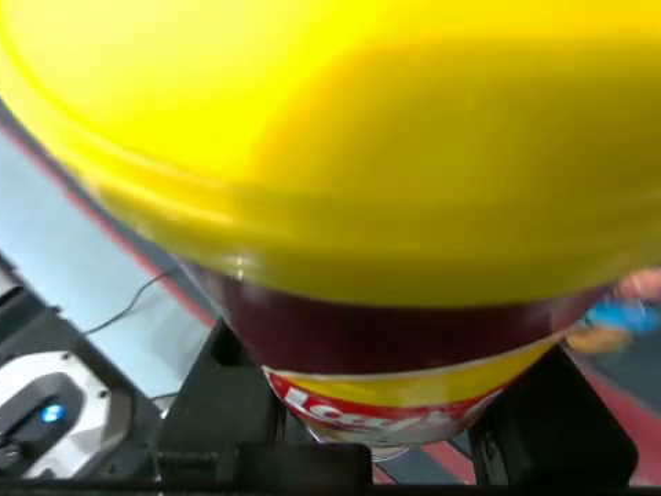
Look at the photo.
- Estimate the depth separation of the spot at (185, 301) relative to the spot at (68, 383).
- 0.79 m.
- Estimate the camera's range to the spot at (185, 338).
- 1.22 m.
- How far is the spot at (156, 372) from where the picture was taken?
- 1.19 m.
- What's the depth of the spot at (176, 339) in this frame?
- 1.22 m.
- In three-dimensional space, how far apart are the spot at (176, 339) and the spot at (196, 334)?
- 0.05 m.
